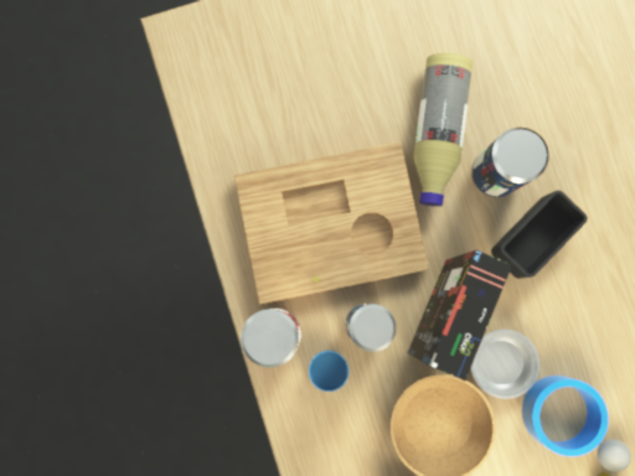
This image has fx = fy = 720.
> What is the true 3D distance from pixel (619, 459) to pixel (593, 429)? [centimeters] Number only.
4.5
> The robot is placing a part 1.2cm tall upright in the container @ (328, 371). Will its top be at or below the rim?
yes
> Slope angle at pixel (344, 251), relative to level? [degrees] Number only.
0
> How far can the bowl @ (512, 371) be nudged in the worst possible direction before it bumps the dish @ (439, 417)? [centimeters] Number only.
0.9
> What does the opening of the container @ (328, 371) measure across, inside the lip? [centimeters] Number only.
4.8
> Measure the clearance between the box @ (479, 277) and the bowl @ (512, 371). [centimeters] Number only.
3.2
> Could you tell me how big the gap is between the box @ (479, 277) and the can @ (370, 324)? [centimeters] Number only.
3.7
